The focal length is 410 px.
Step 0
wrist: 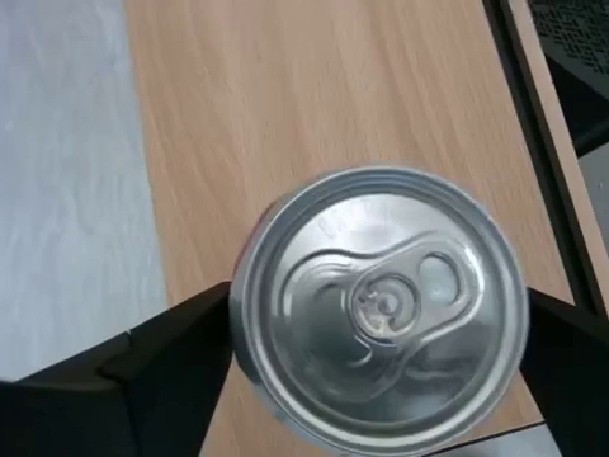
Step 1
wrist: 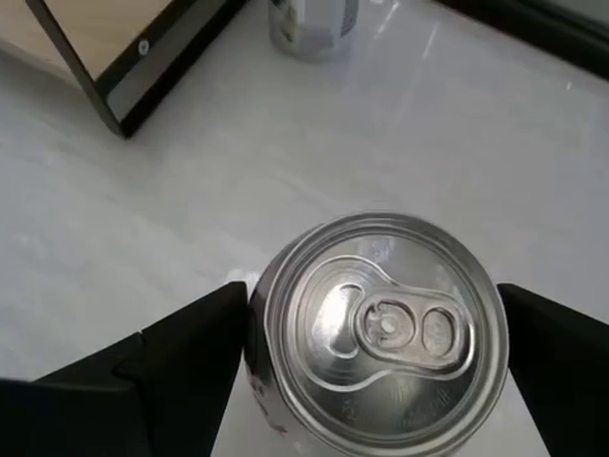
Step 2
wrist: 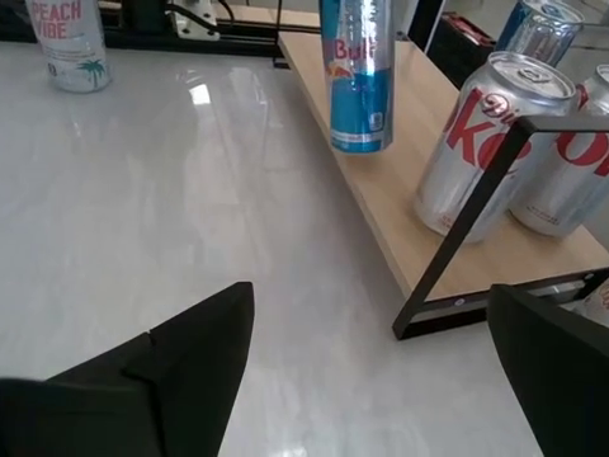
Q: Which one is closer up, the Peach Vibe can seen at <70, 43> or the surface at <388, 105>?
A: The surface at <388, 105>.
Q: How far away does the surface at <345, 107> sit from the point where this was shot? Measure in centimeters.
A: 32.0 cm.
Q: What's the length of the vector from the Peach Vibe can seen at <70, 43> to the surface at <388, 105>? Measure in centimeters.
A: 31.6 cm.
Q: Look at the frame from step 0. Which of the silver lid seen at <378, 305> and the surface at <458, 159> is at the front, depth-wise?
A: The silver lid seen at <378, 305>.
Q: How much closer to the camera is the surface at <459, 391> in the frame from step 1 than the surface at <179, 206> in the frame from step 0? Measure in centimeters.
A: 12.5 cm.
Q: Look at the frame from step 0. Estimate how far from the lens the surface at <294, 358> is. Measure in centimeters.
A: 8.5 cm.
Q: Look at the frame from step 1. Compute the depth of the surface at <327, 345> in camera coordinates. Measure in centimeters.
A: 8.6 cm.
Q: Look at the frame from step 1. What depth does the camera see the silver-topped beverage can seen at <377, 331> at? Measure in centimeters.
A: 8.6 cm.
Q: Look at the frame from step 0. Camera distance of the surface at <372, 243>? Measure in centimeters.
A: 8.8 cm.
